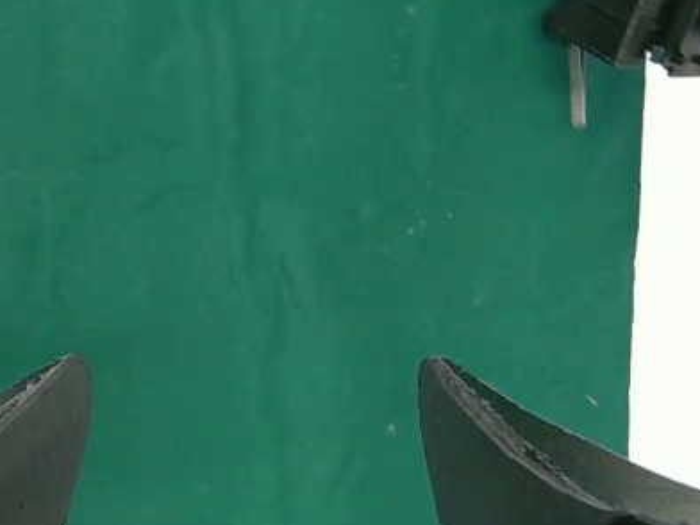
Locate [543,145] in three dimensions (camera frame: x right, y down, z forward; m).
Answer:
(0.127, -0.077, 0.481)

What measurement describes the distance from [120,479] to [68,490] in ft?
0.71

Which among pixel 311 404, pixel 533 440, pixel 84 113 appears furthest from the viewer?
pixel 311 404

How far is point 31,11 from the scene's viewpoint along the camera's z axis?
29.2 centimetres

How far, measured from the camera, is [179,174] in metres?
0.34

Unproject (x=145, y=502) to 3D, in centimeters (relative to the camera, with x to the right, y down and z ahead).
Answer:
(-10.0, 11.8, 33.3)

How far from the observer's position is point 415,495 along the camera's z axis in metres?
0.43

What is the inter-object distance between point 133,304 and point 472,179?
22.6 centimetres

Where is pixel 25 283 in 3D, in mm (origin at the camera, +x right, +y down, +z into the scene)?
(-142, 9, 296)

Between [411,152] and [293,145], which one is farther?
[411,152]

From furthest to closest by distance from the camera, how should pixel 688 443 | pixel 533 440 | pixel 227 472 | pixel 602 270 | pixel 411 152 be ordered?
1. pixel 688 443
2. pixel 602 270
3. pixel 411 152
4. pixel 227 472
5. pixel 533 440

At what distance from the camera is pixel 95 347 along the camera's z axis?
0.32 m

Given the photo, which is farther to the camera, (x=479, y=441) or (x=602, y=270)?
(x=602, y=270)

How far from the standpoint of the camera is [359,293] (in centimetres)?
40.2

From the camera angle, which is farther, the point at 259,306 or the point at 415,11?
the point at 415,11

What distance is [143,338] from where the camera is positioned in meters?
0.33

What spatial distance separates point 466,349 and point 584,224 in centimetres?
13.4

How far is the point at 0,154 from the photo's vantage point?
0.29 meters

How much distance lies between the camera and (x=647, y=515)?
0.07 metres

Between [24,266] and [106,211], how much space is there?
0.04 metres

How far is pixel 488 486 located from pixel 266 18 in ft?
1.00

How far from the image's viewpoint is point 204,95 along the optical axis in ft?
1.12

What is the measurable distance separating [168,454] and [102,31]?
20.3cm
